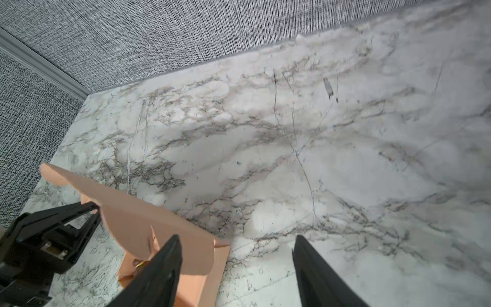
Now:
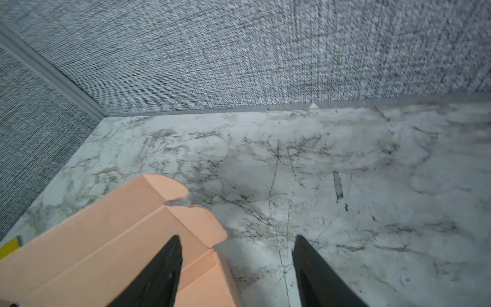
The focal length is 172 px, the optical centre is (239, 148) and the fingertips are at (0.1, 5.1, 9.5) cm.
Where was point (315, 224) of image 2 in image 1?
[315, 117]
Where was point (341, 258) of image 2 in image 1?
[338, 132]
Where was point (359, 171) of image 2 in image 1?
[343, 73]
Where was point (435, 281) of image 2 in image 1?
[402, 125]
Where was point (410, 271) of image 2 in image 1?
[386, 125]
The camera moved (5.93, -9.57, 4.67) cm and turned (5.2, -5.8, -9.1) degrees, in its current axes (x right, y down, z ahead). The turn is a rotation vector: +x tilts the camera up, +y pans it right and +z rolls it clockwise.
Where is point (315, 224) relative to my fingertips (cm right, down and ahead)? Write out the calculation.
Match in image 1: (315, 117)
Lens distortion: small, but non-square pixels can throw off triangulation
Estimated depth ≈ 23.5 cm
Right of the camera ≈ 10.5 cm
Down from the camera ≈ 9.6 cm
From the fingertips = (right, down, depth) - fingertips = (10.5, 9.6, 23.5) - (0.1, 5.1, 9.5) = (10.4, 4.5, 14.0) cm
Between the fingers? no
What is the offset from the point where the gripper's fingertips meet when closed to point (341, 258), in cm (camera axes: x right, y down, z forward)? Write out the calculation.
Match in image 1: (338, 132)
Lens distortion: small, but non-square pixels can throw off triangulation
Estimated depth ≈ 20.7 cm
Right of the camera ≈ 12.4 cm
Down from the camera ≈ 12.3 cm
From the fingertips = (right, down, depth) - fingertips = (12.4, 12.3, 20.7) - (0.1, 5.1, 9.5) = (12.3, 7.2, 11.2) cm
Between the fingers? no
